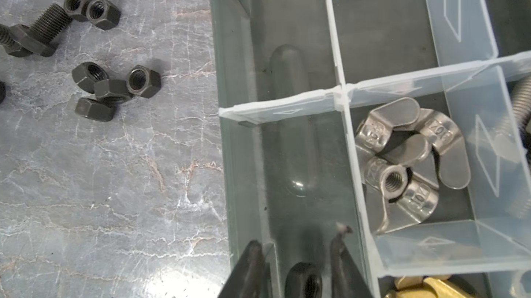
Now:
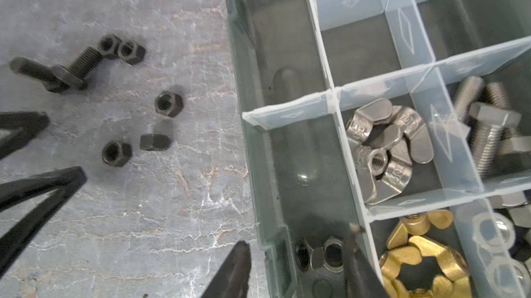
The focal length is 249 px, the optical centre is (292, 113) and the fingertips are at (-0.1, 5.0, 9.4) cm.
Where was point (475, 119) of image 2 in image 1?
out of view
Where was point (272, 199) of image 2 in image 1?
[258, 209]
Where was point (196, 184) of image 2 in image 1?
[172, 181]
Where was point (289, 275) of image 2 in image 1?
out of view
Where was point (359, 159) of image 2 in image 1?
[369, 175]
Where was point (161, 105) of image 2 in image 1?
[134, 82]
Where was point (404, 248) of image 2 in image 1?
[418, 290]
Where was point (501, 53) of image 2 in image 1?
out of view
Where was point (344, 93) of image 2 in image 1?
[358, 92]
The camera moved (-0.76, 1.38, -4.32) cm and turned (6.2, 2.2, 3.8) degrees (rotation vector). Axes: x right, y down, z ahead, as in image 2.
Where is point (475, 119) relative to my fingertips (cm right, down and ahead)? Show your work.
Same point in image 1: out of view, so can't triangulate
Depth ≈ 17.2 cm
Right of the camera = (x - centre x) × depth / focal length = (475 - 292) × 17.2 / 249 = 12.6 cm
Down from the camera = (y - centre y) × depth / focal length = (119 - 113) × 17.2 / 249 = 0.4 cm
Offset = (right, down, depth) - fingertips = (12.6, 0.4, 17.2) - (-0.1, 5.0, 9.4) = (12.7, -4.6, 7.8) cm
Would closing now pinch that exact spot? no
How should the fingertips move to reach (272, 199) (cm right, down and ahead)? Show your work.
Same point in image 1: (258, 209)
Lens distortion: small
With the camera's turn undone = (258, 209) rotated by (-6.2, -2.2, -3.8) degrees = (254, 245)
Disparity in y = 245 - 199 = 46 px
Pixels from centre = 245 - 113 = 132 px
Depth = (focal length × move down - pixels from centre × move ahead) / disparity = (249 × 1.38 - 132 × (-4.32)) / 46 = (343.62 - (-570.24)) / 46 = 913.86 / 46 = 19.9 cm
Right of the camera ≈ -1.6 cm
Down from the camera ≈ 6.5 cm
Offset = (right, down, depth) - fingertips = (-1.6, 6.5, 19.9) - (-0.1, 5.0, 9.4) = (-1.5, 1.5, 10.5) cm
Would closing now pinch that exact spot? no
